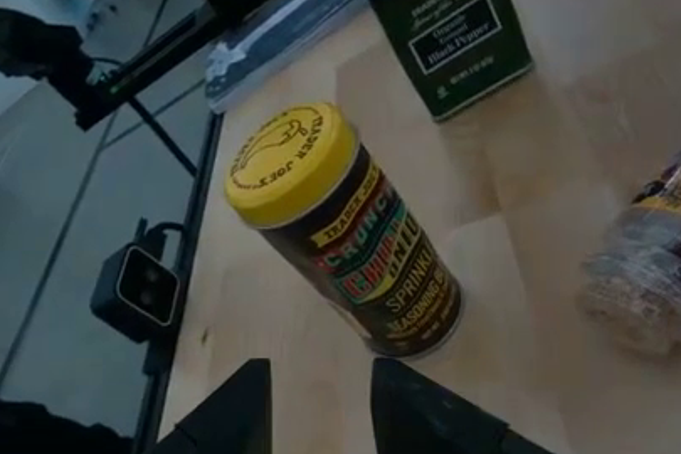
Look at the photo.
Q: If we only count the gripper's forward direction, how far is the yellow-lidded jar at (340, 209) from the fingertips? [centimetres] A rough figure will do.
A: 8
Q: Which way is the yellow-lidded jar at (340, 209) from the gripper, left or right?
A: right
